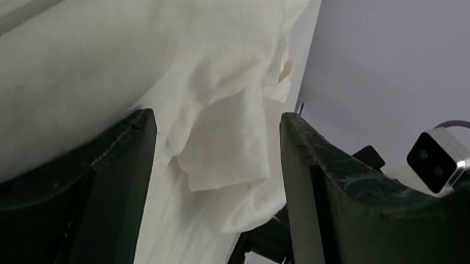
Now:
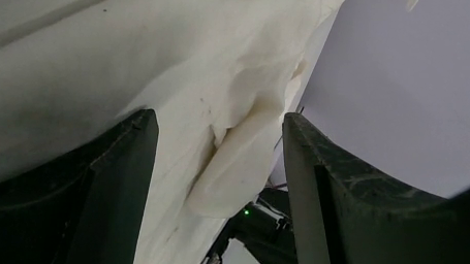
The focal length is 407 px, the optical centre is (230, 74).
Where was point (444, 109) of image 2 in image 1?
[446, 85]
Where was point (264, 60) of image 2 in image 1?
[230, 79]
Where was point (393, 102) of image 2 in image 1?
[392, 85]
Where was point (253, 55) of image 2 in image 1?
[214, 77]
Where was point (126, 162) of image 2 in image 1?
on the gripper
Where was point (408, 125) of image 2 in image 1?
[412, 106]
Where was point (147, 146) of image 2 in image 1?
on the gripper
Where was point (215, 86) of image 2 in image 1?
[172, 121]
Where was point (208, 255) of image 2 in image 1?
out of view
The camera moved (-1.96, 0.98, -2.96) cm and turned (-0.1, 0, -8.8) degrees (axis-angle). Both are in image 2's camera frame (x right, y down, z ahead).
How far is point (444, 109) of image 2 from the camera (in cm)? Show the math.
In image 1: (446, 85)
Lens distortion: small
With the camera's turn undone = (446, 85) rotated by (0.1, 0, 8.8) degrees = (442, 117)
Parallax in y = 117 - 109 = 8 px, too small to triangulate
Estimated depth ≈ 72.7 cm
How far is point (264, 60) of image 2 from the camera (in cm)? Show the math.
In image 1: (230, 79)
Lens distortion: small
With the camera's turn undone = (230, 79) rotated by (0.1, 0, 8.8) degrees = (229, 78)
Parallax in x = 229 - 264 = -35 px
Pixels from centre = 229 - 230 = -1 px
Depth = (focal length · move right - pixels from centre · move ahead) / parallax = (407 · (-1.96) - (-1) · (-2.96)) / (-35) = (-797.72 - 2.96) / (-35) = -800.68 / (-35) = 22.9 cm
